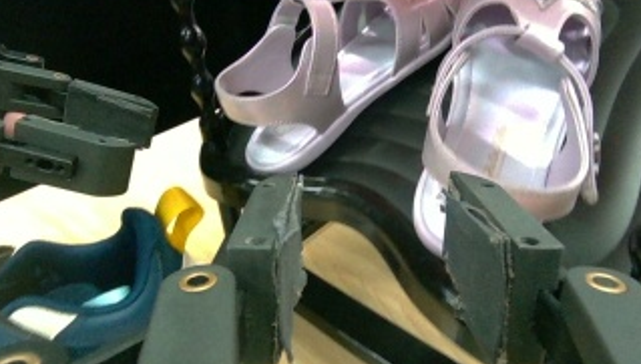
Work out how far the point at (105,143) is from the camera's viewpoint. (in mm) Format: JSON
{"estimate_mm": 172}
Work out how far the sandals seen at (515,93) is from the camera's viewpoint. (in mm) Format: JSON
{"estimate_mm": 206}
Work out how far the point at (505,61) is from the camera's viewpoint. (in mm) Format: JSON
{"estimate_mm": 208}
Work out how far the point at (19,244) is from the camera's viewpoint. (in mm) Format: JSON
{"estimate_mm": 392}
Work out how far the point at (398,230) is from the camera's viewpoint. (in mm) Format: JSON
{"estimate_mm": 199}
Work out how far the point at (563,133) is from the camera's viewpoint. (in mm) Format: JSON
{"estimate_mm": 191}
